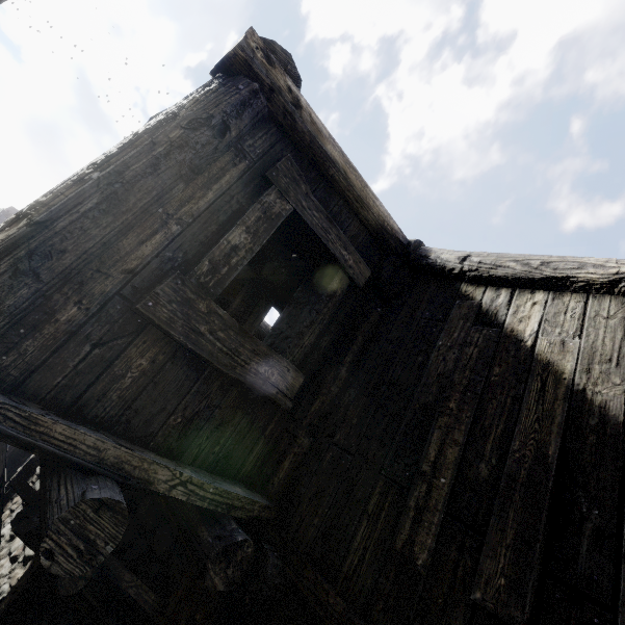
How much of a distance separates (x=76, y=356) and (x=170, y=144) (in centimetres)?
126

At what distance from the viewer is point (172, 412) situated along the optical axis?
6.56ft

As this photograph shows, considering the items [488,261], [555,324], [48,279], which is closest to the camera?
[48,279]

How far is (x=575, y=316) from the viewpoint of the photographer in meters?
2.26

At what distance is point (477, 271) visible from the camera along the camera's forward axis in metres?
2.99

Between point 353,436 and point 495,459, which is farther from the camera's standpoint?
point 353,436

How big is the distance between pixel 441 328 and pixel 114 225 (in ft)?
8.10

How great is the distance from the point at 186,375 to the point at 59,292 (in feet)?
2.66

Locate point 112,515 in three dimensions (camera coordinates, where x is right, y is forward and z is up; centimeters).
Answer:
(-87, 141, -88)

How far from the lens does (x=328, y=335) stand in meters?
2.99

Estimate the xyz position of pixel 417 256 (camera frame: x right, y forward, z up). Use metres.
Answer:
(1.12, 3.59, 0.60)

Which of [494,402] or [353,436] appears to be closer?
[494,402]

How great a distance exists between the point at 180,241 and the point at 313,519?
202cm

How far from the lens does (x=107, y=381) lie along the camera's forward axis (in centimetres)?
176

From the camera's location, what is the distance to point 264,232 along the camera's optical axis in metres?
2.37

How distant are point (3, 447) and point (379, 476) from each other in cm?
392

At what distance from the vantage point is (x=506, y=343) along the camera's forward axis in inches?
94.8

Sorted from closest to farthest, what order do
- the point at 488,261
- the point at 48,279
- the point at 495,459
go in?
the point at 48,279 < the point at 495,459 < the point at 488,261

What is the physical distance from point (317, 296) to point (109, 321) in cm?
158

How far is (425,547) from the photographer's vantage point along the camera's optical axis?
70.3 inches

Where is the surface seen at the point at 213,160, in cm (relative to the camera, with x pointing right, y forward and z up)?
(-64, 215, 97)

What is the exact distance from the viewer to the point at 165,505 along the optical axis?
2.46 metres
